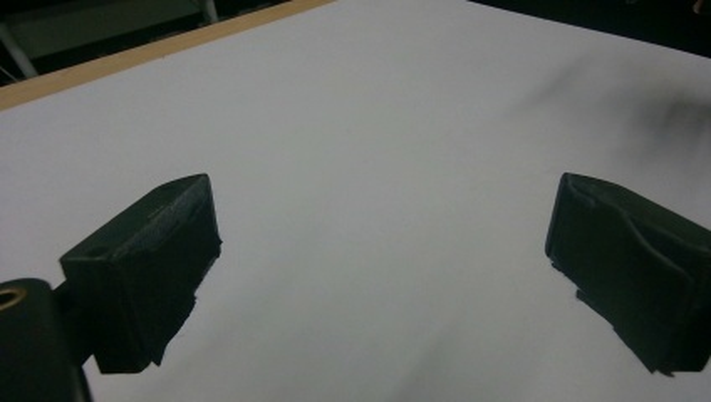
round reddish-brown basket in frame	no
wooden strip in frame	yes
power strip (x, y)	no power strip visible
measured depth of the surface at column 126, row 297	6 cm
